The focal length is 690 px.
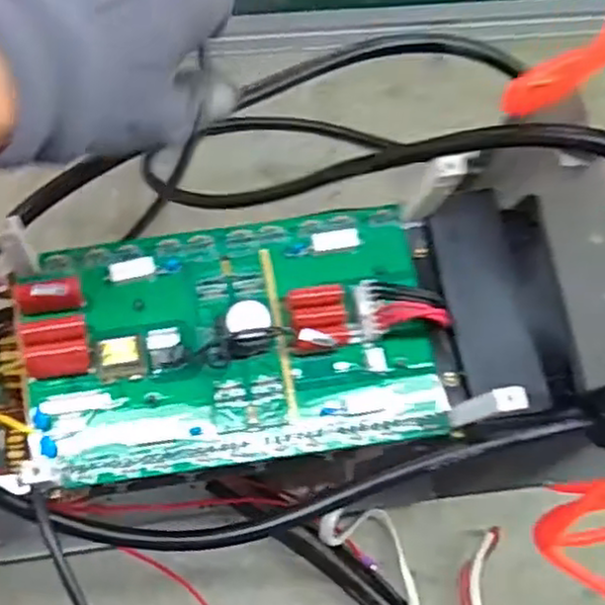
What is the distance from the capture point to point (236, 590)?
0.560 m

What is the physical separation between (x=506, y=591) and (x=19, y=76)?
0.577m

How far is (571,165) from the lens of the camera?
0.384m

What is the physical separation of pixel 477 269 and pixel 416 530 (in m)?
0.300

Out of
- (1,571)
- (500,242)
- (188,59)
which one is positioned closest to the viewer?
(188,59)

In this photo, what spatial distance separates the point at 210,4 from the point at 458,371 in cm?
22.4

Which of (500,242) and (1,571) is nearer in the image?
(500,242)

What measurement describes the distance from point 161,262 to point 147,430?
9.3cm

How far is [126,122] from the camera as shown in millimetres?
247

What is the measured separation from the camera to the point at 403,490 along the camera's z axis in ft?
2.007

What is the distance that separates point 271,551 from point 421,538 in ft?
0.441

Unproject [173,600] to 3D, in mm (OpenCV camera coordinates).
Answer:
(-109, 256, 555)

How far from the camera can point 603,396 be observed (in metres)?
0.375

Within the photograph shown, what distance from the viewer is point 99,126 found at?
23.7cm

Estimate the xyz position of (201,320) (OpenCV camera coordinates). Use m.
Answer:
(-0.056, 0.011, 0.371)

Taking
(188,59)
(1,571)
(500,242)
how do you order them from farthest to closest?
1. (1,571)
2. (500,242)
3. (188,59)

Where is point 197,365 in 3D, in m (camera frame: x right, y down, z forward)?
(-0.057, 0.034, 0.362)

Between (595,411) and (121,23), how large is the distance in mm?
286

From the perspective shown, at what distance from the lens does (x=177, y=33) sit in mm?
265

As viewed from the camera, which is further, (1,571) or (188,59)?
(1,571)

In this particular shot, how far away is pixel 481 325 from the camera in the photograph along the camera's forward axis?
0.401 metres

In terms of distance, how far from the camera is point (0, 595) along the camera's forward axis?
0.526m
